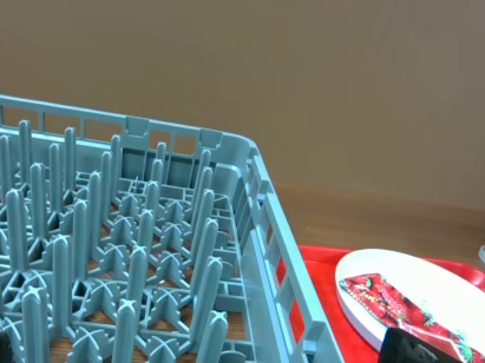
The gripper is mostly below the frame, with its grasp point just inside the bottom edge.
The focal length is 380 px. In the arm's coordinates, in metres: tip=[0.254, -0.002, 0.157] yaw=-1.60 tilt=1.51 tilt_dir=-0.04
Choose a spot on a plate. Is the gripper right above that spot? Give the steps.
Plate: at (460, 307)
Spot straight below the gripper: below the image
Offset right in the image: about 0.316 m
Offset up in the image: about 0.239 m
Image right, in the arm's axes = (cos(yaw), sin(yaw)) = (cos(-1.60), sin(-1.60)) = (-0.029, -1.000)
Image up, in the arm's axes = (-sin(yaw), cos(yaw)) = (1.000, -0.029)
Move = offset right * image right + offset up * image up = 0.316 * (-0.029, -1.000) + 0.239 * (1.000, -0.029) = (0.230, -0.323) m
Goal = tip + move = (0.254, -0.002) + (0.230, -0.323) = (0.484, -0.325) m
Distance to move = sqrt(0.230^2 + (-0.323)^2) = 0.397 m
Lined up (within 0.02 m)? 0.397 >= 0.02, so no
